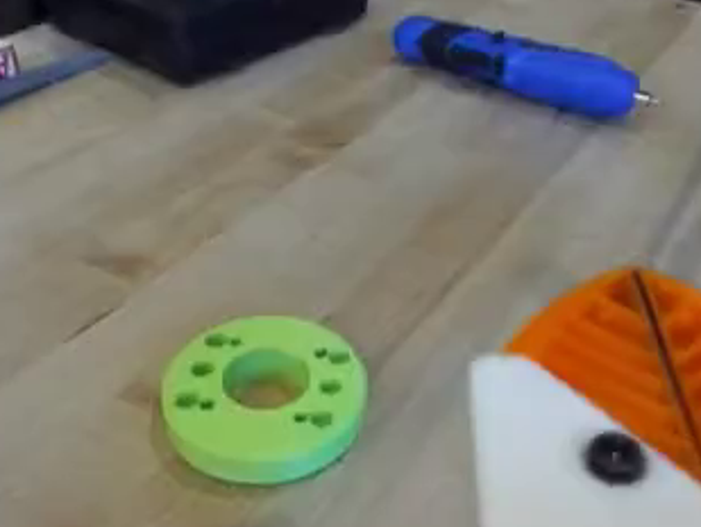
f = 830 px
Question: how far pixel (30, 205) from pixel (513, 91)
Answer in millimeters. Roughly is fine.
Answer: 373 mm

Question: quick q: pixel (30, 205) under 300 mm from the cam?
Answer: no

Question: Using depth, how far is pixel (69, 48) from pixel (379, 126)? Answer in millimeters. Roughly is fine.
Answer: 264 mm

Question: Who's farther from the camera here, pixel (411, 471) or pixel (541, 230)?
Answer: pixel (541, 230)

